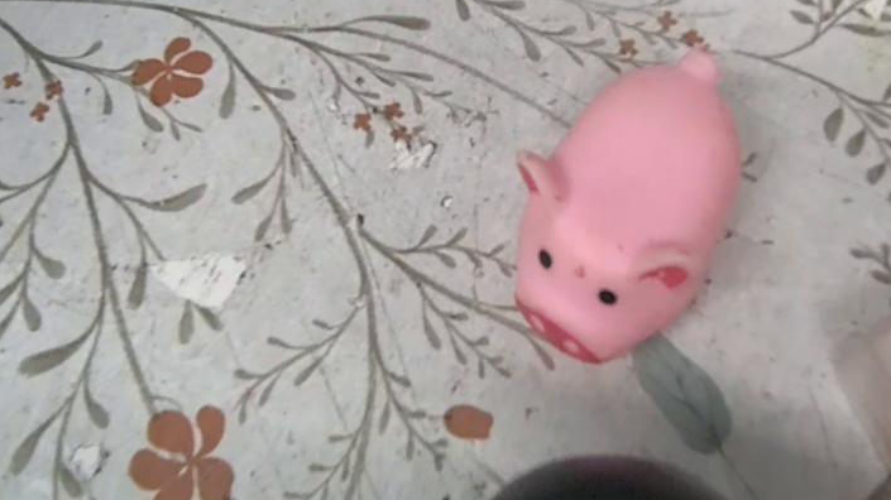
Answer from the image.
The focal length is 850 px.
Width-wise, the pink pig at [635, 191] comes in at 4.4 centimeters.
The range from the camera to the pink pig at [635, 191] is 13.2 centimeters.
